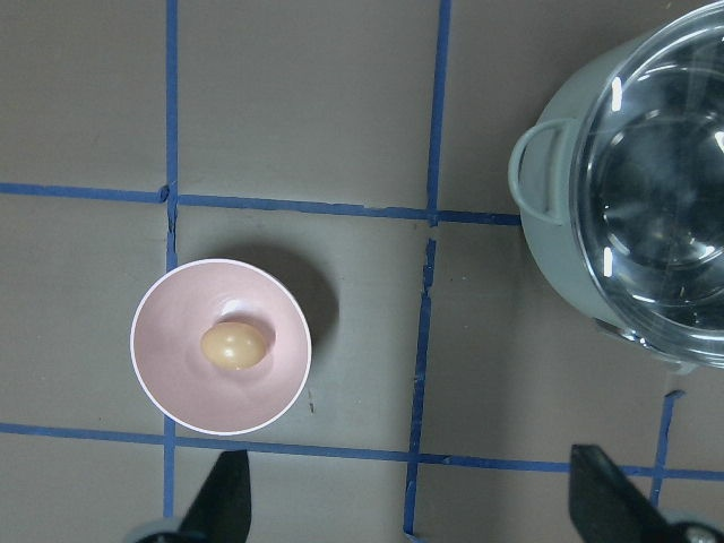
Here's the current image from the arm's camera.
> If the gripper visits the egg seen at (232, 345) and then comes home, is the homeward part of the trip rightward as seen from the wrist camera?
yes
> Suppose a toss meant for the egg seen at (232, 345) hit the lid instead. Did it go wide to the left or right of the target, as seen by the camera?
right
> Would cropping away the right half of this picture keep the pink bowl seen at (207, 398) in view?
yes
